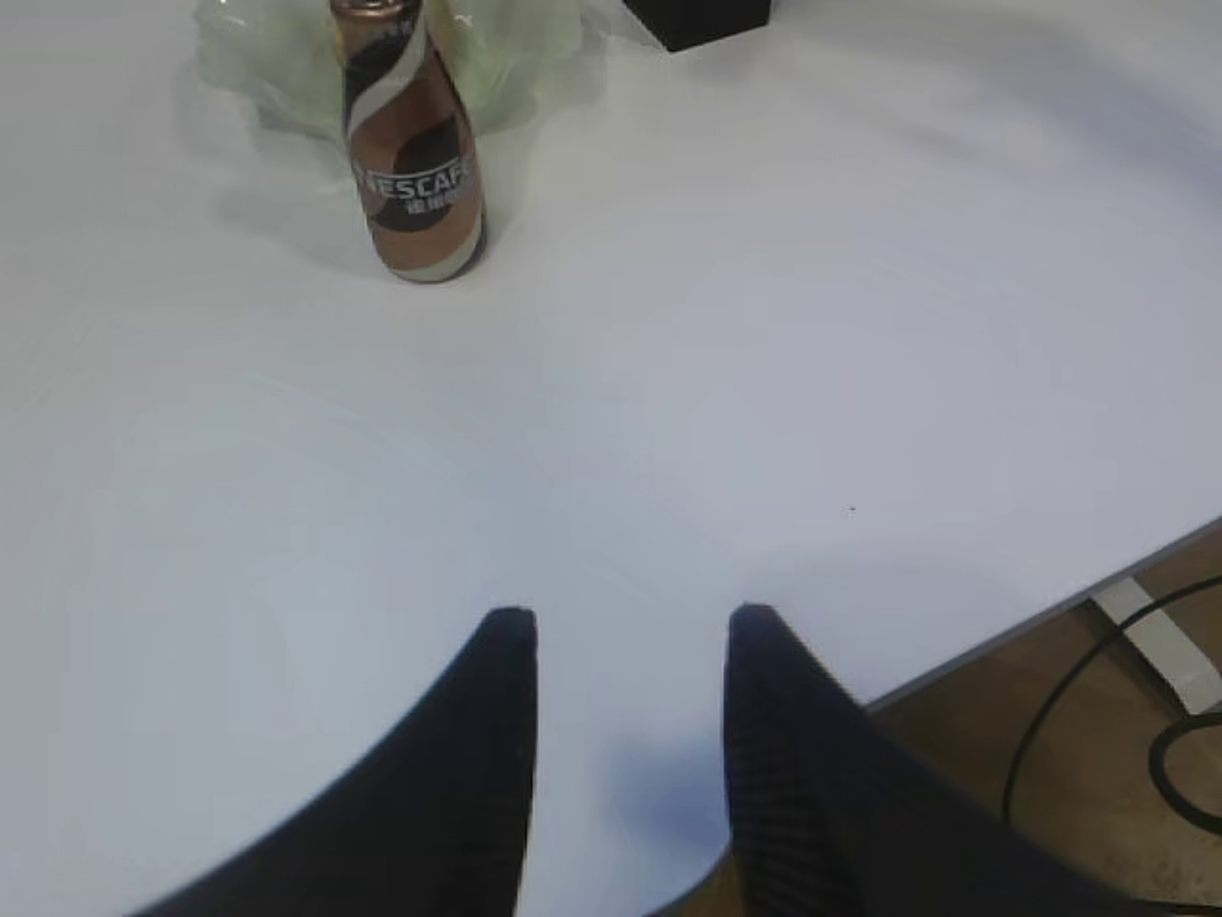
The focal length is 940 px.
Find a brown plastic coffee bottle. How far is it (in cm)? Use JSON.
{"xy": [409, 134], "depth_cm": 40.2}
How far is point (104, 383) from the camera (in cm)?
43.2
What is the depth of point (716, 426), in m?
0.411
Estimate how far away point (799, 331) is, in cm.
44.4
